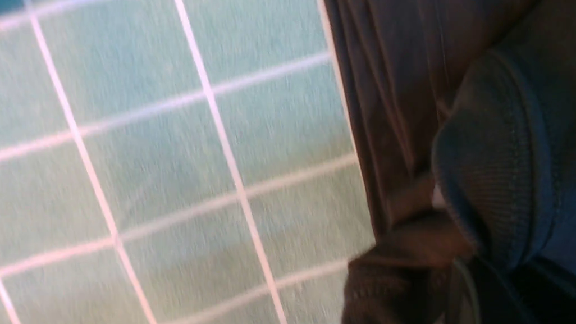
- range to the point at (240, 242): 19.5 centimetres
- range to the point at (118, 135): 18.1 centimetres
- range to the point at (260, 117): 18.6 centimetres
- range to the point at (109, 109): 17.9 centimetres
- range to the point at (242, 145): 18.7 centimetres
- range to the point at (1, 30): 16.9 centimetres
